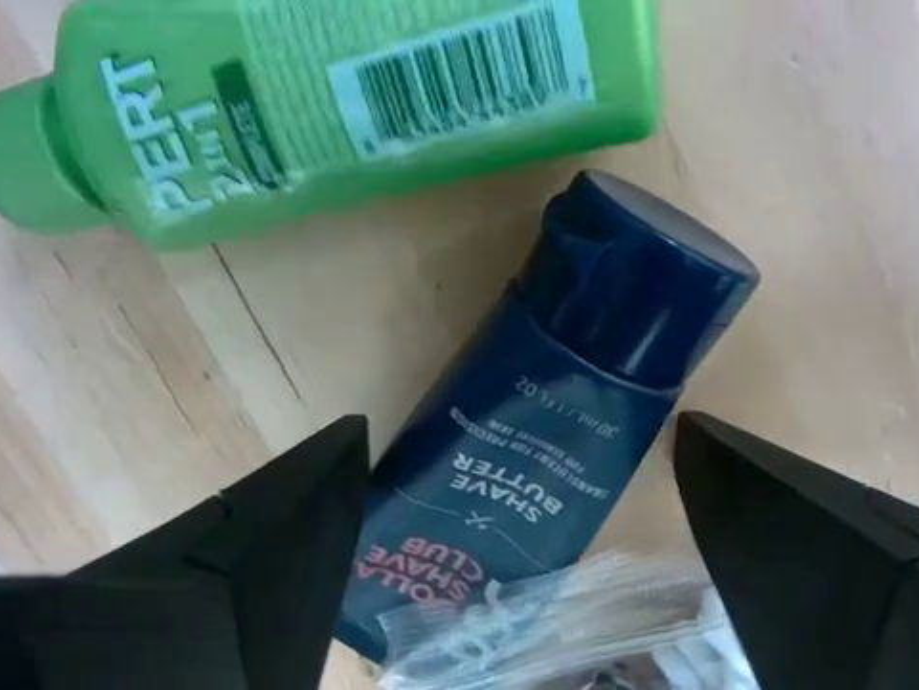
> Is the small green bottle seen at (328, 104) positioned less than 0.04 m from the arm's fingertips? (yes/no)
No.
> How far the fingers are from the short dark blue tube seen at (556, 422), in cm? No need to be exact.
About 3 cm.
